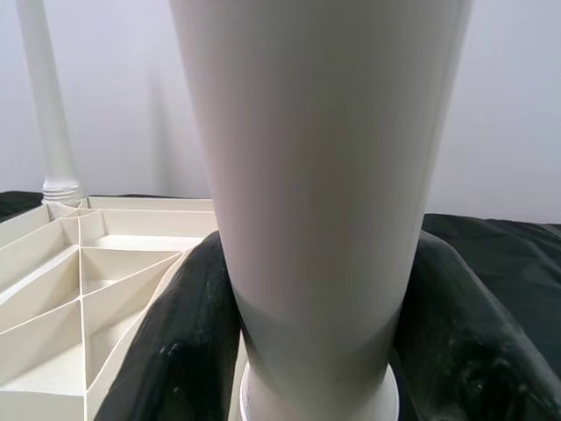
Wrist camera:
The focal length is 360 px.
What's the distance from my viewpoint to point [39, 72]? 37.0 centimetres
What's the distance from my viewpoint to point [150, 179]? 61.4 centimetres
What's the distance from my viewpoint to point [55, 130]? 39.9 centimetres
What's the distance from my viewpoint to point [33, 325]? 22.2 centimetres
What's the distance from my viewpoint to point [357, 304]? 5.8 centimetres
